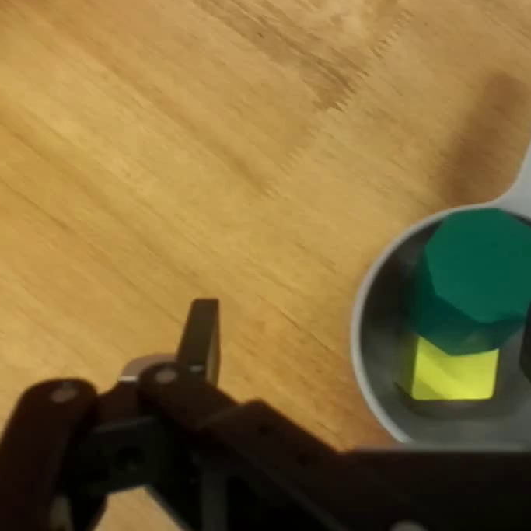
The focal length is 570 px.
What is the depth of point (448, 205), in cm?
24.4
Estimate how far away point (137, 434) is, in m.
0.112
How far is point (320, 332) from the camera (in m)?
0.245
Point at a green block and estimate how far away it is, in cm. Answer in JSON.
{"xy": [483, 273], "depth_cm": 17.3}
